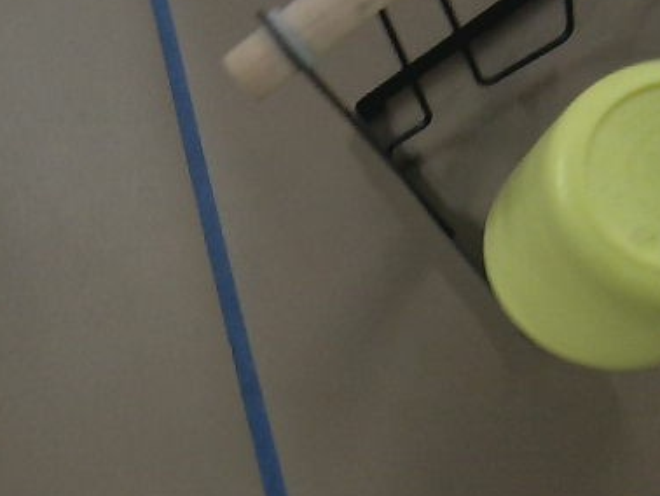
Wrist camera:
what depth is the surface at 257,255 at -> I'd estimate 38.0 cm.
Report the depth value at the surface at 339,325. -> Roughly 35.9 cm.
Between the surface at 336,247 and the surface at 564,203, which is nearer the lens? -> It looks like the surface at 564,203 is nearer.
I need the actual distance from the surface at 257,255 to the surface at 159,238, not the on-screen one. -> 5.5 cm
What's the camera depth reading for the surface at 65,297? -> It's about 41.2 cm away.
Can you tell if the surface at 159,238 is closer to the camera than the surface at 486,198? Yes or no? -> no
